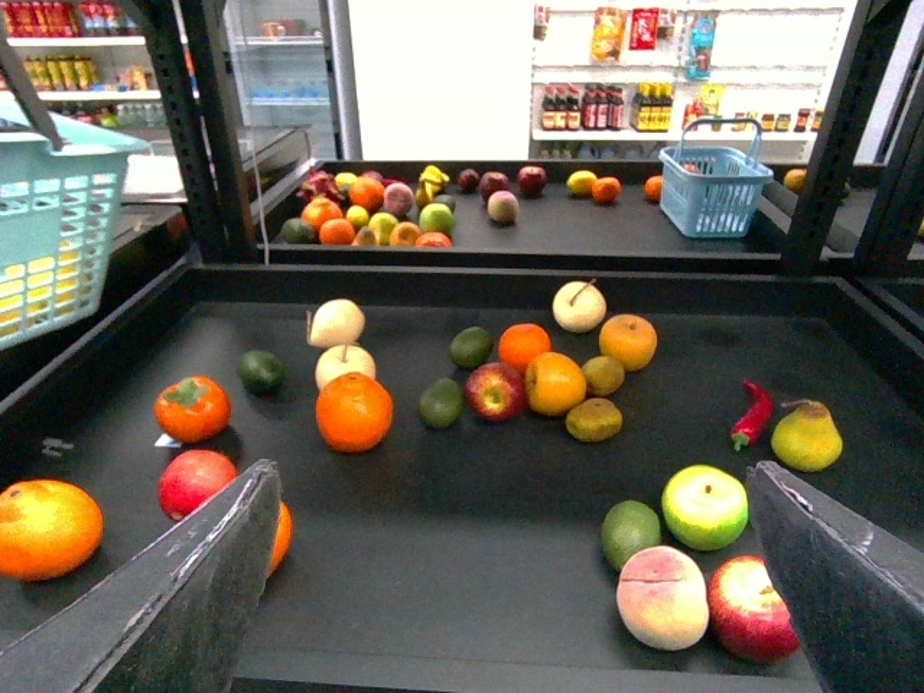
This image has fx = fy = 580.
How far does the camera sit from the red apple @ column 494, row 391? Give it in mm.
About 742 millimeters.
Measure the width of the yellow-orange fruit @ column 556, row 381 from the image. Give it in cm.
Probably around 8.3 centimeters.
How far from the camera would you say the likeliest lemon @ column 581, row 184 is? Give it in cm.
Close to 166.7 centimeters.
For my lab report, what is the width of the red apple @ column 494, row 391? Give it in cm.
The red apple @ column 494, row 391: about 7.8 centimeters.
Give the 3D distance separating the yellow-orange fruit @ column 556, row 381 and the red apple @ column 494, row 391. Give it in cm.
I'd say 8.4 centimeters.
